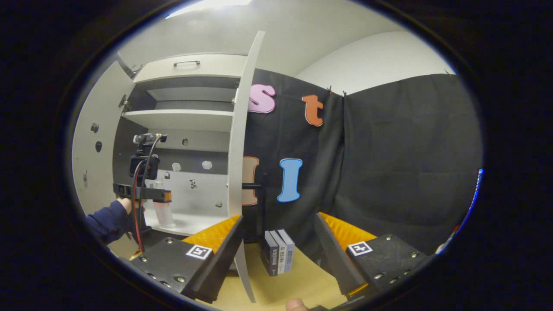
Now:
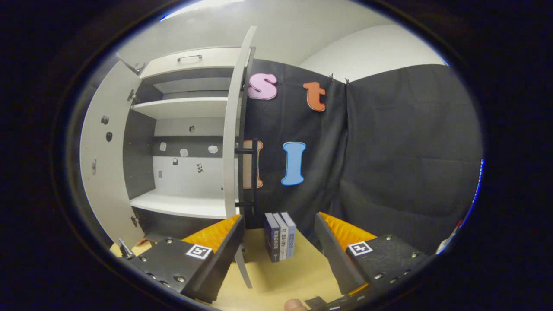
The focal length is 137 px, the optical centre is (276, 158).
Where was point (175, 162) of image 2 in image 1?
[167, 176]
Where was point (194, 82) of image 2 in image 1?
[190, 91]
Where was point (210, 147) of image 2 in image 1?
[203, 163]
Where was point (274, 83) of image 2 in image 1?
[272, 95]
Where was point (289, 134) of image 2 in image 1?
[286, 150]
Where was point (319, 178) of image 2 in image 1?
[315, 194]
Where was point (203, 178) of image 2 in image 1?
[197, 194]
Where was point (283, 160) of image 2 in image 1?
[279, 176]
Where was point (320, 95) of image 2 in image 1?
[318, 109]
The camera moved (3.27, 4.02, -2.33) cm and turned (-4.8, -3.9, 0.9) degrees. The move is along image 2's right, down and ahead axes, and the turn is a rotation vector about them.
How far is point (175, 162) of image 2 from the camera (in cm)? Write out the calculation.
Match in image 1: (167, 176)
Lens distortion: too large to triangulate
Depth by eye ≈ 57.0 cm
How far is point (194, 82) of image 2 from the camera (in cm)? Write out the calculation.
Match in image 1: (190, 91)
Lens distortion: too large to triangulate
Depth by eye ≈ 44.6 cm
